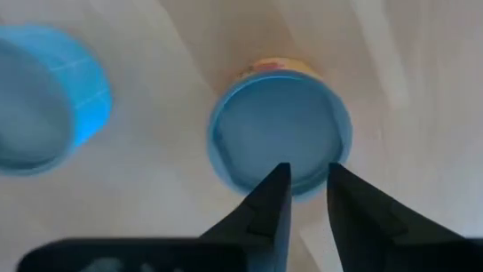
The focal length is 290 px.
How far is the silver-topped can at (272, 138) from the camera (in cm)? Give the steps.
Real size: about 6.8 cm
Edges: (227, 184), (326, 85)
Size in pixels = sqrt((326 - 227)^2 + (184 - 85)^2) = 140 px
Depth = focal length * real size / size in pixels = 290 * 6.8 / 140 = 14.1 cm
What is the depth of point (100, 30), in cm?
13.7
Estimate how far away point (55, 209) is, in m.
0.179
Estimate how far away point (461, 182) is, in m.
0.179
